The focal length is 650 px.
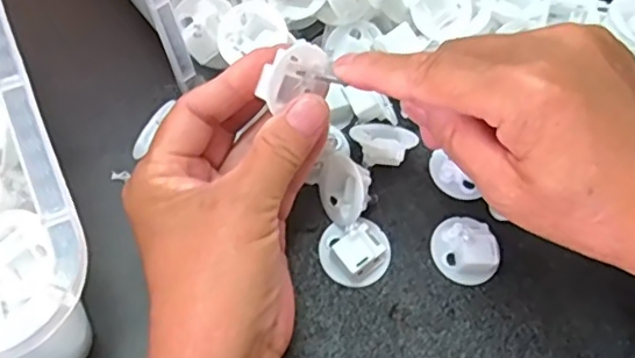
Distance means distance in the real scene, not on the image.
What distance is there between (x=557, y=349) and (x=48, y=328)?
0.742ft

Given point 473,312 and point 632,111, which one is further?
point 473,312

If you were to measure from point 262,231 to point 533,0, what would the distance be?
20.3 centimetres

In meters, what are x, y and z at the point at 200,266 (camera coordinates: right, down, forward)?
(-0.042, 0.032, 0.233)

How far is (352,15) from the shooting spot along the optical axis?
33.1cm

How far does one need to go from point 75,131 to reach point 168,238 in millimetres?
135

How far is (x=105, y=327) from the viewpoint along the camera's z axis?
0.979 ft

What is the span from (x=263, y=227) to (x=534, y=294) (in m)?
0.141

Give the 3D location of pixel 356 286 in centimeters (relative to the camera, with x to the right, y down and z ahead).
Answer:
(1.8, 5.0, 30.0)

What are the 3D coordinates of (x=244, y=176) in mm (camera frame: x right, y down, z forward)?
(-28, -1, 250)

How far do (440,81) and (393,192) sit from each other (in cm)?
9.7

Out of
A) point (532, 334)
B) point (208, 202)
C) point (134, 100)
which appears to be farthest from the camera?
point (134, 100)

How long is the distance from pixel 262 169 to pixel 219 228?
29mm

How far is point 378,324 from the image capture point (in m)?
0.294

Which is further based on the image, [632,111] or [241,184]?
[241,184]

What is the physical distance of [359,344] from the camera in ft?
0.949

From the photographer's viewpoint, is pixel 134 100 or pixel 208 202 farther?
pixel 134 100

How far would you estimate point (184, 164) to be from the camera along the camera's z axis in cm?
26.3

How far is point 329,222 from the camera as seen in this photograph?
0.311 metres

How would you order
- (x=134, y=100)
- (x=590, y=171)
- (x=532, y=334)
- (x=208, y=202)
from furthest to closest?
(x=134, y=100) → (x=532, y=334) → (x=208, y=202) → (x=590, y=171)

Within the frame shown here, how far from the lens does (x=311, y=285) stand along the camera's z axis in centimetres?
29.9

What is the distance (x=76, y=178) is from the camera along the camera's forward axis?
33.0 centimetres

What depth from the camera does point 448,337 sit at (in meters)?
0.293
